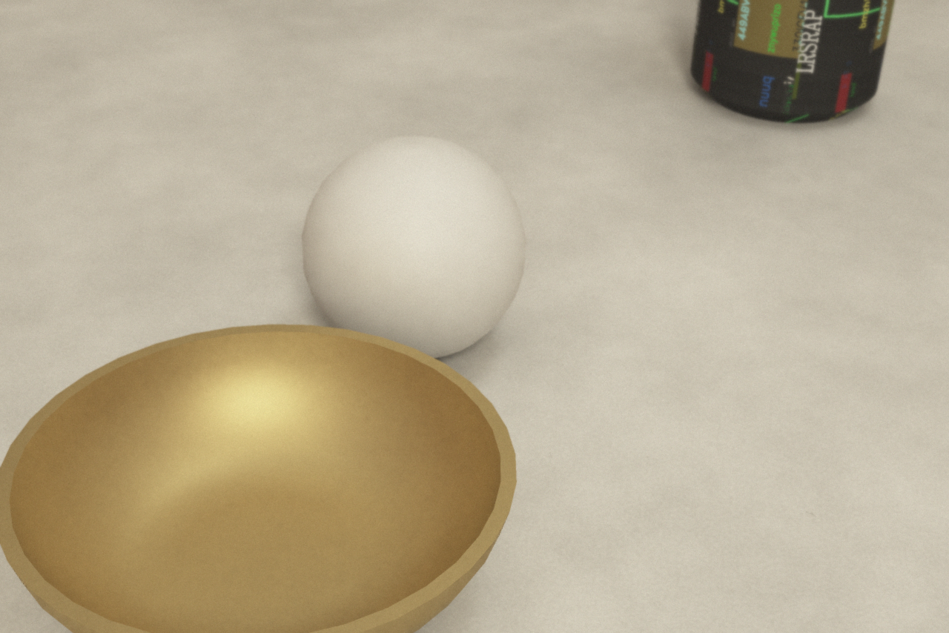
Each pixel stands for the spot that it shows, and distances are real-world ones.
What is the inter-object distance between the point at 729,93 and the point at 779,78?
0.062 ft

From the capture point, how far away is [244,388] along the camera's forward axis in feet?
0.987

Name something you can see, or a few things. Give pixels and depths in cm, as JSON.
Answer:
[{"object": "bowl", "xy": [257, 487], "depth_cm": 29.2}]

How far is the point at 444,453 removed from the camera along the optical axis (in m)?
0.285

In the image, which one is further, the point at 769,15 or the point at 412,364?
the point at 769,15

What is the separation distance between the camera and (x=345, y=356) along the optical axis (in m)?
0.300

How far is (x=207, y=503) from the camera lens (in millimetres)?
287

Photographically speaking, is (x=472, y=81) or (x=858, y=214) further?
(x=472, y=81)

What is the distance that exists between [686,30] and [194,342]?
0.307 meters

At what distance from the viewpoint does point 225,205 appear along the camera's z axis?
1.336ft

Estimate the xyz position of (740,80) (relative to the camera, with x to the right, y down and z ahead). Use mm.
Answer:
(89, -79, 459)

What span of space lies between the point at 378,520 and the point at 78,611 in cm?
7.3

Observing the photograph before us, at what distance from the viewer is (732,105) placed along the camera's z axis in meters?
0.468

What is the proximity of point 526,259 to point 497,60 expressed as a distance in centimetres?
14.7

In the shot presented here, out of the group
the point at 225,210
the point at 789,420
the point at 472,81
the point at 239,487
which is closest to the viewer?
the point at 239,487

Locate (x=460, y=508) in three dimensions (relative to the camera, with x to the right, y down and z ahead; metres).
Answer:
(-0.003, 0.038, 0.273)

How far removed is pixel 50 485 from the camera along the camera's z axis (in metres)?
0.269

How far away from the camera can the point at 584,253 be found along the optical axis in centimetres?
38.8
